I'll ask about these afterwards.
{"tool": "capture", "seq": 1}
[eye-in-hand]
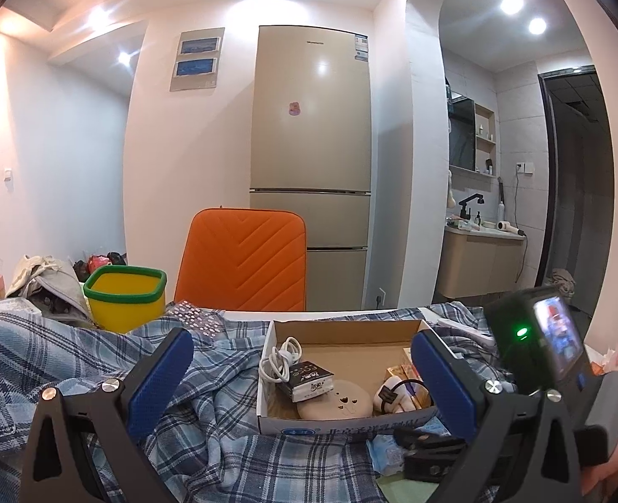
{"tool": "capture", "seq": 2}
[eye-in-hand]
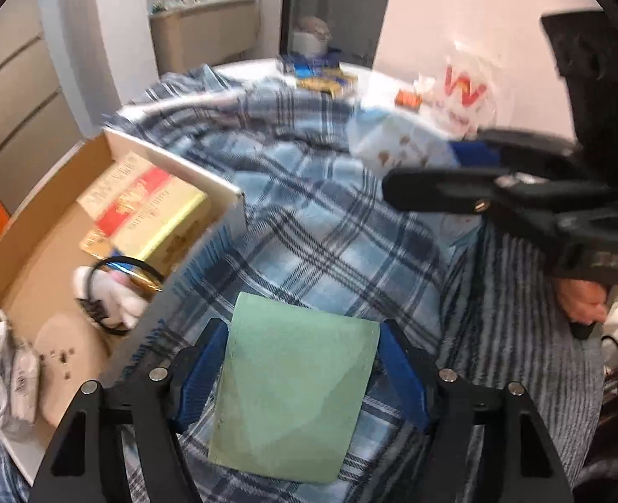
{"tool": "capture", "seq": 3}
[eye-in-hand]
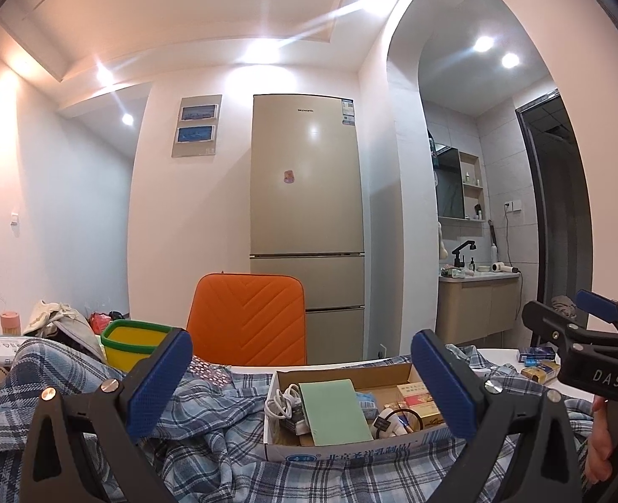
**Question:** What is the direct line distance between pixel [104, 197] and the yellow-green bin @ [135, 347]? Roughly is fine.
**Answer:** ~322 centimetres

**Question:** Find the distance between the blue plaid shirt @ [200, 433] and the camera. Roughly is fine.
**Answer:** ~22 centimetres

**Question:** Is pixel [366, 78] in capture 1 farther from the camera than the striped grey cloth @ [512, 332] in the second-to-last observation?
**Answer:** Yes

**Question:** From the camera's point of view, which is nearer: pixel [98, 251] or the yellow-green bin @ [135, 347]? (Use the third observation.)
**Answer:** The yellow-green bin @ [135, 347]

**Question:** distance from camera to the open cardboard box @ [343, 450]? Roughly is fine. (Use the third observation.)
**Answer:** ~21 centimetres

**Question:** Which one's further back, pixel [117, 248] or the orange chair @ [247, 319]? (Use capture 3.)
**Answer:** Pixel [117, 248]

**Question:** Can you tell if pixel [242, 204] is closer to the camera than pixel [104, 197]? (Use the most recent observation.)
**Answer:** Yes

